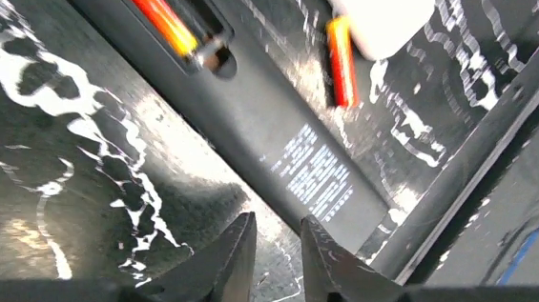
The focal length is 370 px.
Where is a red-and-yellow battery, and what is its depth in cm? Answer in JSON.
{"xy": [341, 50], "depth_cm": 18.6}
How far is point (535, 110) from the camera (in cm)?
28.6
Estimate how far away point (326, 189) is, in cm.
18.2
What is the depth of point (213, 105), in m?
0.15
